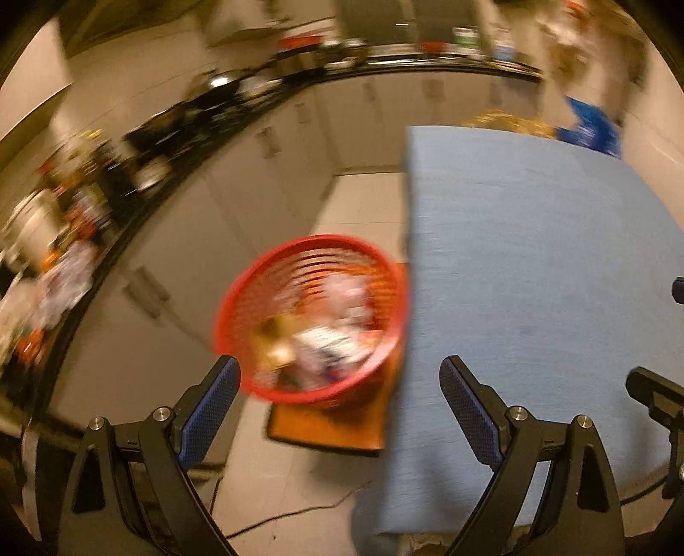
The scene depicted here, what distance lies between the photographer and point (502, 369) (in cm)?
18.2

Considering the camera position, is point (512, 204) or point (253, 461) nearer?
point (512, 204)

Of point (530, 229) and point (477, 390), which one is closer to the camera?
point (477, 390)

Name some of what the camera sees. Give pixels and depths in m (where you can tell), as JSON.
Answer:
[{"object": "white printed carton", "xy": [325, 342], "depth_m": 0.266}, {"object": "low orange-topped stool", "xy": [329, 428], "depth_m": 0.339}, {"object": "round red plastic mesh basket", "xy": [312, 317]}]

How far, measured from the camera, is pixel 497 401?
71mm

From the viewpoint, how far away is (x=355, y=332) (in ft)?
0.971

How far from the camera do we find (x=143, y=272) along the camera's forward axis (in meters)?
0.514

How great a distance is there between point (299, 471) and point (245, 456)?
22.6 centimetres

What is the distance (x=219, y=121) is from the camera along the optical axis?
0.847 meters

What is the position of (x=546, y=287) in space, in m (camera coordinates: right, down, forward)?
(0.220, 0.003, 0.216)

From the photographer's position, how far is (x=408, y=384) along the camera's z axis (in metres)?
0.196

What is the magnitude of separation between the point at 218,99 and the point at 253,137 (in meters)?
0.376

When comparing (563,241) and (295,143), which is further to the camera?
(295,143)

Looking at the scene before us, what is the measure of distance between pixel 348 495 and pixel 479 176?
95.2cm

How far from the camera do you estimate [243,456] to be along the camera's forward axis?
805mm

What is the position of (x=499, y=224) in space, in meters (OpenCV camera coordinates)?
(0.204, -0.077, 0.284)

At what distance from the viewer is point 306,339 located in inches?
10.64

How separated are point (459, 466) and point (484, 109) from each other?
5.744ft
